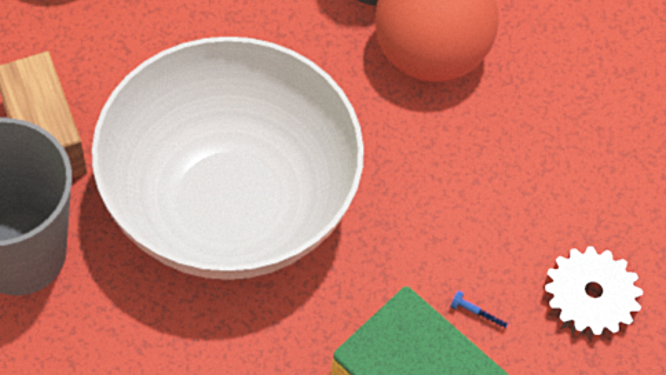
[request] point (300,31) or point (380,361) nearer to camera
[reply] point (380,361)
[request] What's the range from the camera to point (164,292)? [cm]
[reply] Maybe 88.7 cm.
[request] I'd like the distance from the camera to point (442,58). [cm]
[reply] 92.5 cm.
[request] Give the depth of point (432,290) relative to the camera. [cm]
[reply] Looks like 89.9 cm.
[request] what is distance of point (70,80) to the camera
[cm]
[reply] 96.0 cm from the camera.
